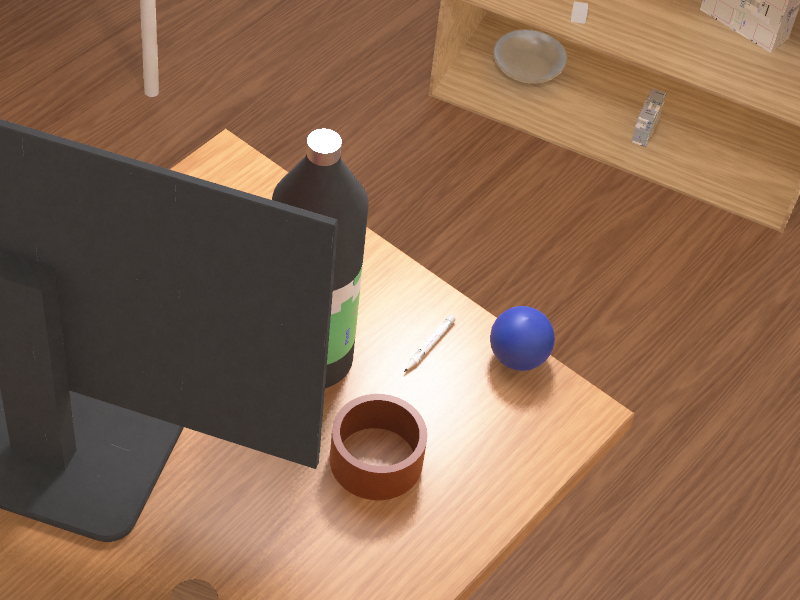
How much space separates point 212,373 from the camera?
4.690ft

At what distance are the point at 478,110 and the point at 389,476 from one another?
5.777 feet

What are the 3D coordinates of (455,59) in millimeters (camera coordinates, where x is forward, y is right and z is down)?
(3324, 110, -478)

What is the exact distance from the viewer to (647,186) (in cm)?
315.8

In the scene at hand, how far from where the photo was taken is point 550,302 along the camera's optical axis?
2960 mm

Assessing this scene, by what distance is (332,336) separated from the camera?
5.289 feet

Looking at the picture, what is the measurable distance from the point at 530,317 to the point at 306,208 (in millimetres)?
300

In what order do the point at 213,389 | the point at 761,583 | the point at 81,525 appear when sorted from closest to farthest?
the point at 213,389
the point at 81,525
the point at 761,583

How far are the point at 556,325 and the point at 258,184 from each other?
1180 mm

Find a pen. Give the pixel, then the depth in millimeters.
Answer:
[430, 341], 1714 millimeters

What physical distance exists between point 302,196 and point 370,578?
0.359 m

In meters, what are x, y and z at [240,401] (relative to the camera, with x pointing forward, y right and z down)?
(1.448, -0.138, 0.088)

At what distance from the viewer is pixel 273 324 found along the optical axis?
53.16 inches

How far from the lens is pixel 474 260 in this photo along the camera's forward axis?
300.7 centimetres

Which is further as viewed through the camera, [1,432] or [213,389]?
[1,432]

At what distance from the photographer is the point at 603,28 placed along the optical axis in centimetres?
302.8

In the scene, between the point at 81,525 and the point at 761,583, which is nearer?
the point at 81,525

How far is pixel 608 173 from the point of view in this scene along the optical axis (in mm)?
3171
